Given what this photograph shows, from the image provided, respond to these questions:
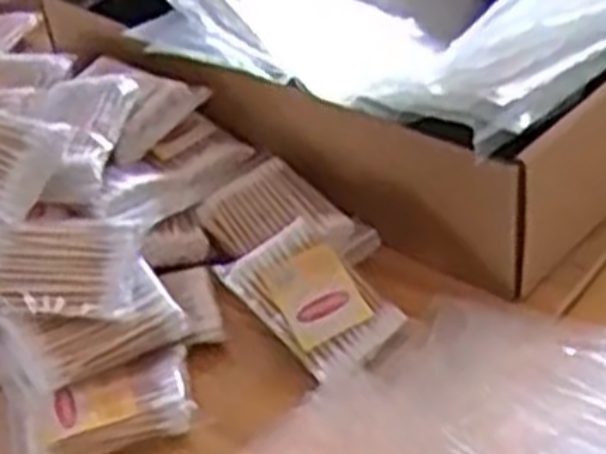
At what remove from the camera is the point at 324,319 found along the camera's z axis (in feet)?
1.664

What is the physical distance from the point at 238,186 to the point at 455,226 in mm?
123

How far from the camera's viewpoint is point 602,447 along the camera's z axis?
1.439 feet

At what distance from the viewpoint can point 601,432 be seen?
1.469 feet

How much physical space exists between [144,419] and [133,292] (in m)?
0.062

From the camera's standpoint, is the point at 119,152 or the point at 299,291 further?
the point at 119,152

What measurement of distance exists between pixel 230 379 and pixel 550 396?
155 mm

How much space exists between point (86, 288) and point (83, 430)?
0.216ft

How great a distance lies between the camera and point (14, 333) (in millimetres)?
518

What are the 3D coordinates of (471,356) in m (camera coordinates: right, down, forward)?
(0.078, 0.060, 0.498)

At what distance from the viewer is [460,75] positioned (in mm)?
497

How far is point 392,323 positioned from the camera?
0.520 m

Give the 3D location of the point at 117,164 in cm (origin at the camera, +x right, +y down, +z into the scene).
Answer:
(-9.8, -3.3, 57.4)

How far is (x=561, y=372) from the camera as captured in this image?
47.7 cm

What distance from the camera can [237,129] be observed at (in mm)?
618

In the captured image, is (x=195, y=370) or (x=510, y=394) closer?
(x=510, y=394)

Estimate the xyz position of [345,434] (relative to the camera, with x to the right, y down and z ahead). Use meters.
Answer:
(0.018, 0.089, 0.457)

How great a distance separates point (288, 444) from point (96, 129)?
0.734 ft

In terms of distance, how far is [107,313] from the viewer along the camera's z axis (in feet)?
1.652

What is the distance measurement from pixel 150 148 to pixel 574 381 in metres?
0.269

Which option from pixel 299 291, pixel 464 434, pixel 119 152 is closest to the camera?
pixel 464 434

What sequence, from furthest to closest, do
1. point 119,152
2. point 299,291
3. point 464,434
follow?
point 119,152
point 299,291
point 464,434

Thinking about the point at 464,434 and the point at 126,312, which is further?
the point at 126,312
